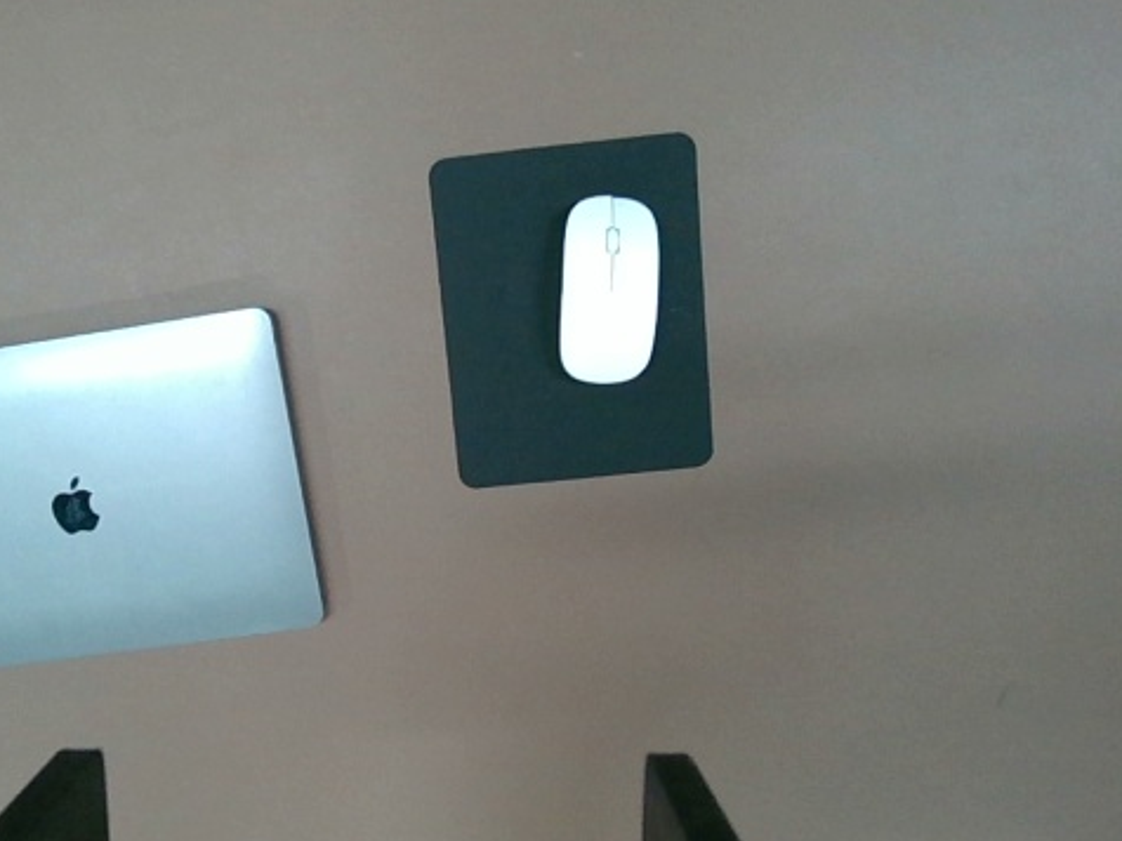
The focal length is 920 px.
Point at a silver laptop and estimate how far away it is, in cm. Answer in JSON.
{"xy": [86, 493], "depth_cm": 59.7}
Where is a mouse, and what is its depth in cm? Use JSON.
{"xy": [609, 255], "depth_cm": 54.6}
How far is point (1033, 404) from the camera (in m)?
0.58
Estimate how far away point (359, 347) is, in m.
0.59
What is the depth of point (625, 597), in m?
0.61
